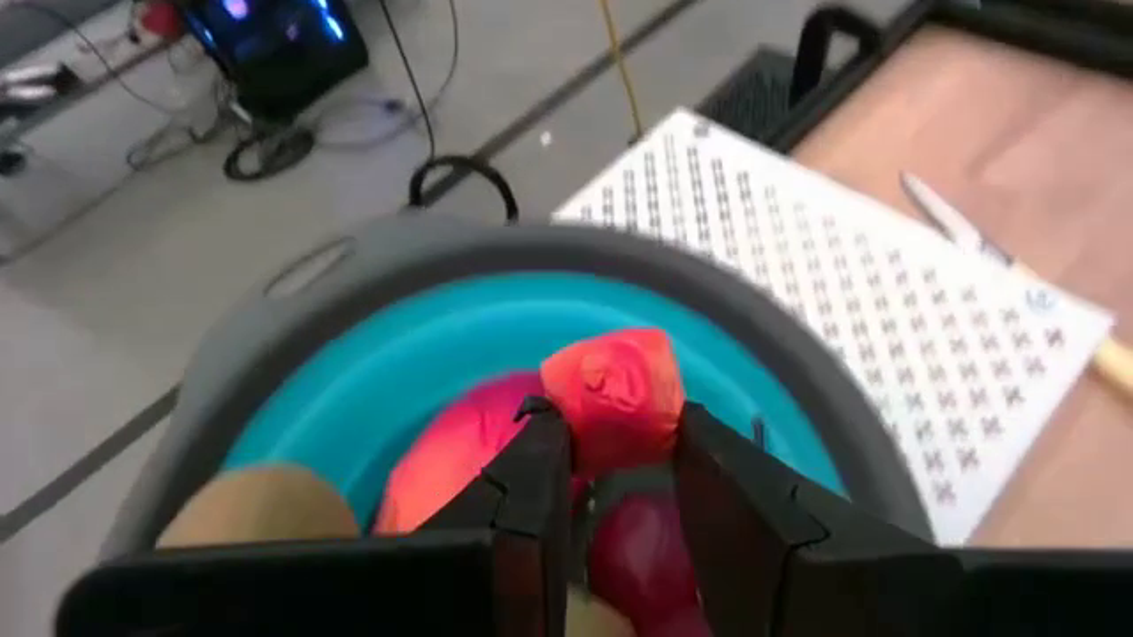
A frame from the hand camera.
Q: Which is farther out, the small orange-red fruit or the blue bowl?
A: The blue bowl.
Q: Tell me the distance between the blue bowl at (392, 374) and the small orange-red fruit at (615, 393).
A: 12.5 centimeters.
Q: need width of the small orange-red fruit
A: 2.2 centimeters.
